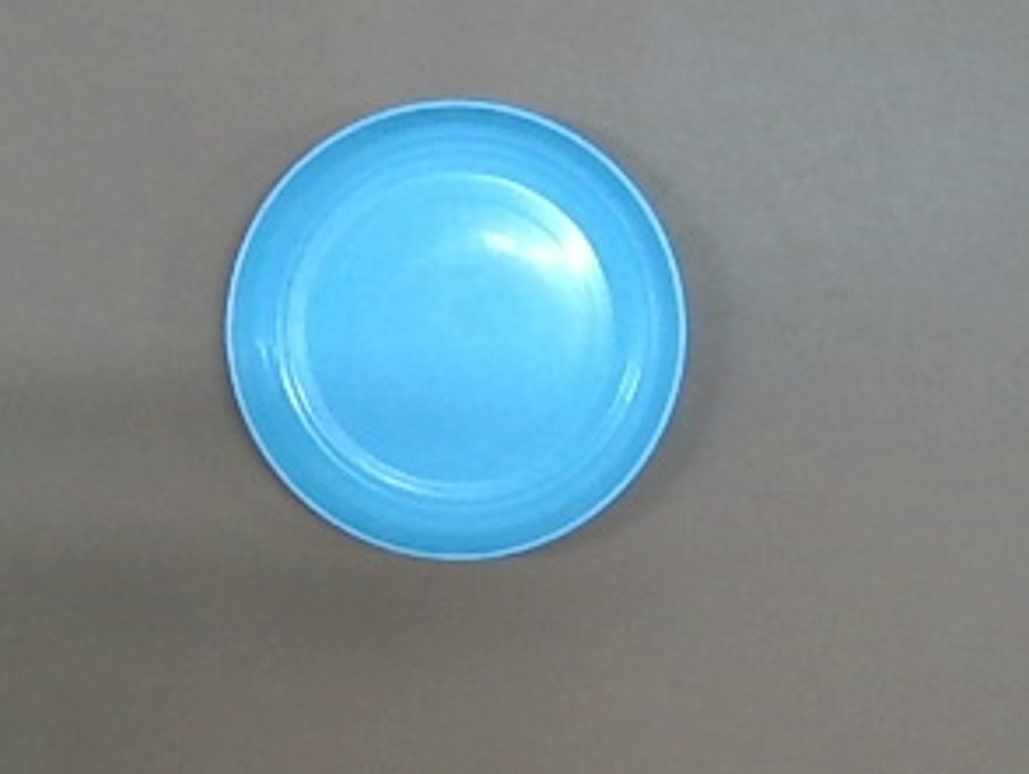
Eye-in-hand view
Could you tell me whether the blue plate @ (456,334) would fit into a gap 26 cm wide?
yes
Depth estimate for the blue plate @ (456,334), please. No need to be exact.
~24 in
